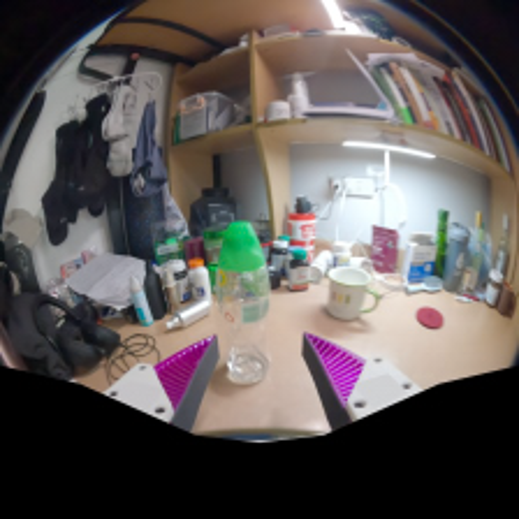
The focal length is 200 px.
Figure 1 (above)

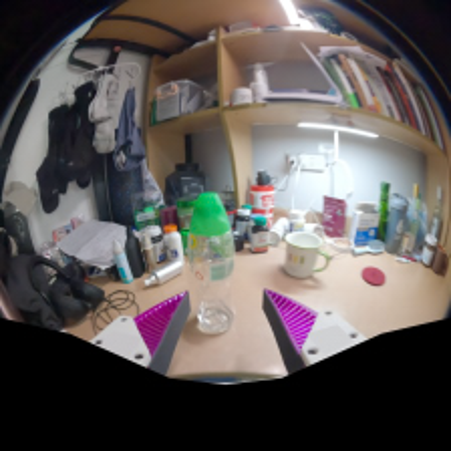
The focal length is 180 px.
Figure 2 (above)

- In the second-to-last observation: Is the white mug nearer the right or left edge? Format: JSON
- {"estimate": "right"}
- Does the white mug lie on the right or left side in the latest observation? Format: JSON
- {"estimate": "right"}
